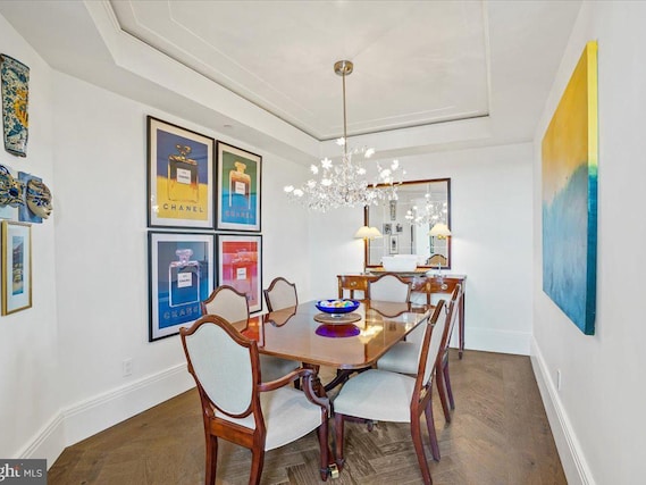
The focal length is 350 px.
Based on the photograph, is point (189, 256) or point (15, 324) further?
point (189, 256)

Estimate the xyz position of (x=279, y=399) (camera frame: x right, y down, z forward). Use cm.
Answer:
(-23, 85, 194)

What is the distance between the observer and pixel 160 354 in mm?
3063

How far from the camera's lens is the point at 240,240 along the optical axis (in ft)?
12.8

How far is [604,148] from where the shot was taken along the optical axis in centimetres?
134

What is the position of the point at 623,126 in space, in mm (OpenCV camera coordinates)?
(984, -379, 1136)

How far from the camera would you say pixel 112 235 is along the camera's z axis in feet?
8.94

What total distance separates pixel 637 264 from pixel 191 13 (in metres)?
2.56

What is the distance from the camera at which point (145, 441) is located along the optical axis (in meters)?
2.42

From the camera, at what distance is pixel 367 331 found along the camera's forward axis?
7.60 ft

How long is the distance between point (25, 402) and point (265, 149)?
318 cm

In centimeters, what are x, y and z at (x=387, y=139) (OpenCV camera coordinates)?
(79, -126, 430)

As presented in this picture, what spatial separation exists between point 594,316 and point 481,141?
2.99m

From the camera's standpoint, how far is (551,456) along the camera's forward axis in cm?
213

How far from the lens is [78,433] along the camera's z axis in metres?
2.45

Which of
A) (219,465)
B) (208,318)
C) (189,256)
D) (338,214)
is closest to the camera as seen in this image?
(208,318)

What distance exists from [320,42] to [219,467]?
2809 mm

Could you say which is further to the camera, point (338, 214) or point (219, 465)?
point (338, 214)

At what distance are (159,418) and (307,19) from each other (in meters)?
3.01

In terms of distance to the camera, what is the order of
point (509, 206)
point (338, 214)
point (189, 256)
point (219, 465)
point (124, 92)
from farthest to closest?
point (338, 214)
point (509, 206)
point (189, 256)
point (124, 92)
point (219, 465)

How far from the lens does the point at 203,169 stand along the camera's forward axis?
3463 millimetres

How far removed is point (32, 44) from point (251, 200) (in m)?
2.29

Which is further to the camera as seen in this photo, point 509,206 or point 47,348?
point 509,206
